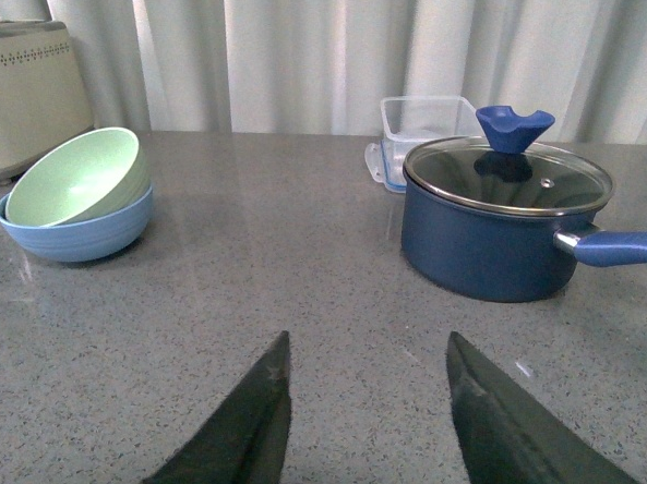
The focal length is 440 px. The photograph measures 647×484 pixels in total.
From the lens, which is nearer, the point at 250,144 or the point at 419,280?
the point at 419,280

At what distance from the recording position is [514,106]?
0.723 metres

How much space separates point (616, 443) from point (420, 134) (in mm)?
568

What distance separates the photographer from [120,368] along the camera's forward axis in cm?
29.8

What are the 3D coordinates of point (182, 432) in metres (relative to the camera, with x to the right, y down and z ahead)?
(-0.084, 0.113, 0.256)

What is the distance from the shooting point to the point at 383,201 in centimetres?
53.0

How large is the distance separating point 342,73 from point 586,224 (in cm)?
50.1

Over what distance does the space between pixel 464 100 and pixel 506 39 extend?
121 millimetres

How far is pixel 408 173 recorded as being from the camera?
14.70 inches

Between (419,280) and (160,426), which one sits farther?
(419,280)

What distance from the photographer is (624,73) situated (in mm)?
712

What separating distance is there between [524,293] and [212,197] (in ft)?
1.211

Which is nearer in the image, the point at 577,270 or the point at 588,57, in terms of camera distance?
the point at 577,270

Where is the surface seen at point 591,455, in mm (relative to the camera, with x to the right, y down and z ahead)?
(40, 32, 63)

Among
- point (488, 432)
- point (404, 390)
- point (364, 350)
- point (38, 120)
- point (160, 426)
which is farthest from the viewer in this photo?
point (38, 120)

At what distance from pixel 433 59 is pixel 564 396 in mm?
559

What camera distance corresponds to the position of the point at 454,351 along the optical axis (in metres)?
0.095

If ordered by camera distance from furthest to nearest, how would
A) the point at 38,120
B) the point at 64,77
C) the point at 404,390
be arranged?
the point at 64,77, the point at 38,120, the point at 404,390

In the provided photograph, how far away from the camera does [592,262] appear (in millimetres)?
302

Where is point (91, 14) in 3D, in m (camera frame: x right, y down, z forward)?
(-0.376, -0.369, 0.700)

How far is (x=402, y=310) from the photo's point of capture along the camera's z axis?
353 millimetres

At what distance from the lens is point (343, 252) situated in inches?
16.92

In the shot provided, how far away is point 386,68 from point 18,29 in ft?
1.736
